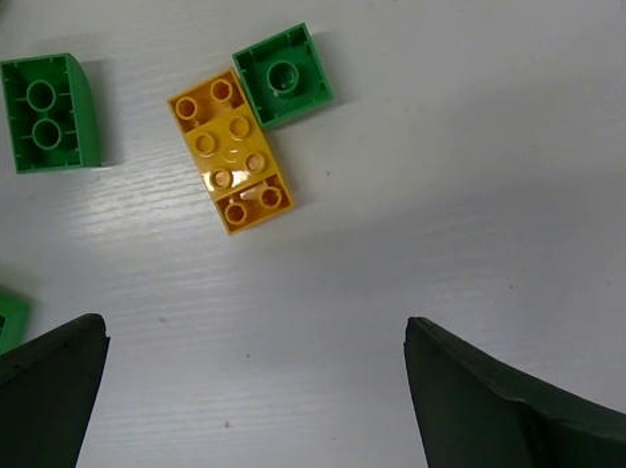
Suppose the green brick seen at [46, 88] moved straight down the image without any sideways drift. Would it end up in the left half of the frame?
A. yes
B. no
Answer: A
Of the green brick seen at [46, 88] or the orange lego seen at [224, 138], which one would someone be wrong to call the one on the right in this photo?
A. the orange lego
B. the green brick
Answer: B
